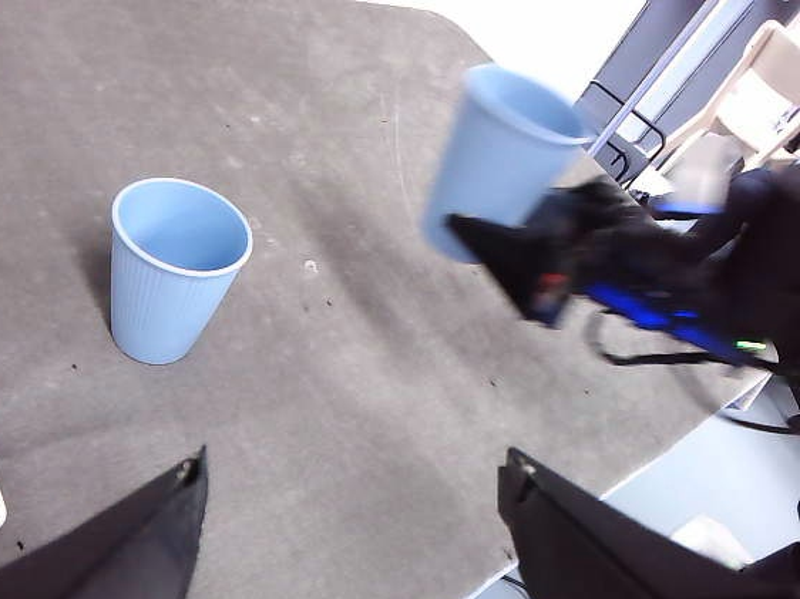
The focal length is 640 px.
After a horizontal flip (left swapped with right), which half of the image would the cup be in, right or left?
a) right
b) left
a
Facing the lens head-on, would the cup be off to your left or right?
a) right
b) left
a
